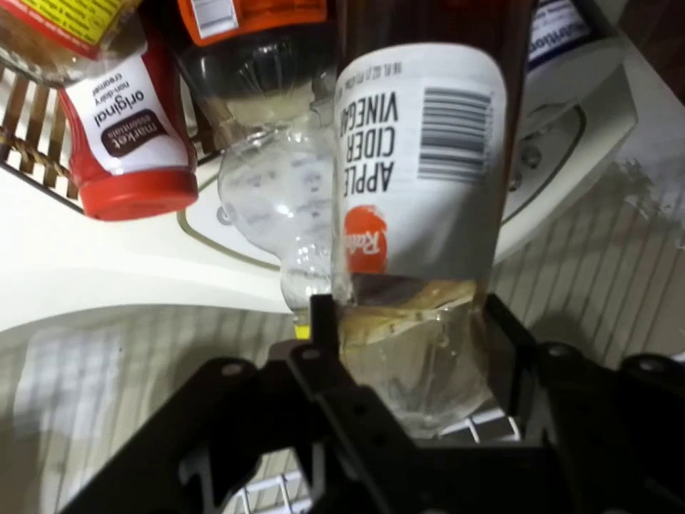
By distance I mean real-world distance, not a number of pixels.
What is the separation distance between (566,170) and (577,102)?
2.33 inches

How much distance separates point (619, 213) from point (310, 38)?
683 millimetres

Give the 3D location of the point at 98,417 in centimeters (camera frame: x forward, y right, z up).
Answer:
(67.5, -32.4, -21.4)

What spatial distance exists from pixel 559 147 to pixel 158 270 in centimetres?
35.3

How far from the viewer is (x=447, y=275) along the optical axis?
0.14 meters

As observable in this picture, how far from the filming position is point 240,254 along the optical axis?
0.43 metres

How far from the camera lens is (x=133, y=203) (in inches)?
10.78

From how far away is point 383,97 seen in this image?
145mm

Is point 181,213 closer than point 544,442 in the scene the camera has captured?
No

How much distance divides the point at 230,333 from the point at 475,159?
2.012 feet

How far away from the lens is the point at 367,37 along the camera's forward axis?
0.15 meters

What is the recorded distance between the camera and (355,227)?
14.7cm

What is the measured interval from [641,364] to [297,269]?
0.18 m

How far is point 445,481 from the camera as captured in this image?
0.255 ft

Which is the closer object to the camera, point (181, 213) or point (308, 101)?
point (308, 101)

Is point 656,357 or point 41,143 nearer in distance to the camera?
point 656,357

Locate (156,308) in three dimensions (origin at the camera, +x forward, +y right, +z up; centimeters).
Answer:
(72.4, -26.3, -7.3)

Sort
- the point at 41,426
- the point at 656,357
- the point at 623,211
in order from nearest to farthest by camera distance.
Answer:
the point at 656,357 < the point at 41,426 < the point at 623,211

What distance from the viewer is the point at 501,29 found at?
14.7cm

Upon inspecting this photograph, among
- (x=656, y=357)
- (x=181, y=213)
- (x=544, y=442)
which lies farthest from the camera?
(x=181, y=213)

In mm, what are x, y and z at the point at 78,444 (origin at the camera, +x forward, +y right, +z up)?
(665, -347, -246)

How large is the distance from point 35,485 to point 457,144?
0.74 m

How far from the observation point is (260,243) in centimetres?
30.3
